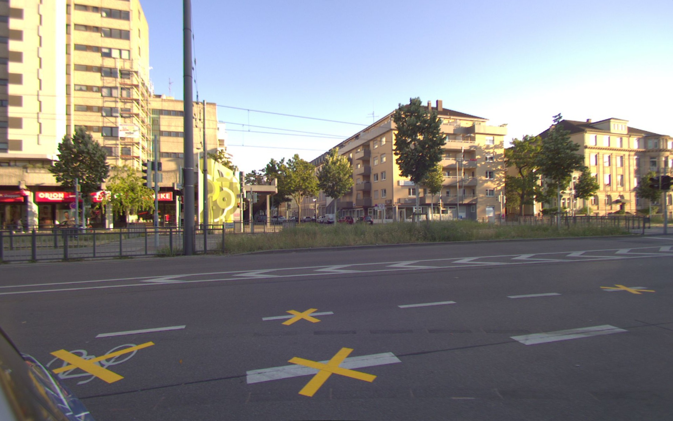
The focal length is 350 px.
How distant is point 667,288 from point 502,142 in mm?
57166

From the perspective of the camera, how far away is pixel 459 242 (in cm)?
1392

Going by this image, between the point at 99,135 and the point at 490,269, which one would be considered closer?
the point at 490,269

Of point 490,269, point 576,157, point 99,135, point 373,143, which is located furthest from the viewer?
point 373,143

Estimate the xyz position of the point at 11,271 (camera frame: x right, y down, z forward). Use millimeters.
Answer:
(-8152, 1528, 8914)

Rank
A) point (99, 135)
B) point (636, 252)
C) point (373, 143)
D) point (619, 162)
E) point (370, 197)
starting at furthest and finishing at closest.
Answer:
1. point (619, 162)
2. point (370, 197)
3. point (373, 143)
4. point (99, 135)
5. point (636, 252)

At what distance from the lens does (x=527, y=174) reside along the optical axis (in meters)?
57.5

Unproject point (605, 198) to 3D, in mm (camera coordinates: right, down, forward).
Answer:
(52460, -2012, 66920)

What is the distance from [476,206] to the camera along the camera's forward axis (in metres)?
55.5

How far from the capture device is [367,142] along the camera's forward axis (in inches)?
2430

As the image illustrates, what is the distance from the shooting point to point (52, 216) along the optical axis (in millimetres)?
42643

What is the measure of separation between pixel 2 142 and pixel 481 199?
2689 inches

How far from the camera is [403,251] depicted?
39.0 ft

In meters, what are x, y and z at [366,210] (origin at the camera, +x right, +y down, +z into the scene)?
(6.33, 0.19, 63.85)

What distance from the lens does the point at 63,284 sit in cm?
724

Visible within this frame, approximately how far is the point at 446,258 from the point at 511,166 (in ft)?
208

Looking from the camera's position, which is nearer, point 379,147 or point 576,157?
point 576,157

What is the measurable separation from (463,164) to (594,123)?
37.0 meters

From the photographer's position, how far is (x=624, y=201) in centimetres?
6818

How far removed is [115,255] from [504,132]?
194 feet

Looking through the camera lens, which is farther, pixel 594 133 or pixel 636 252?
pixel 594 133

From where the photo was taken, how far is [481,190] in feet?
183

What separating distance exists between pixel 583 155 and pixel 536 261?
12.8m
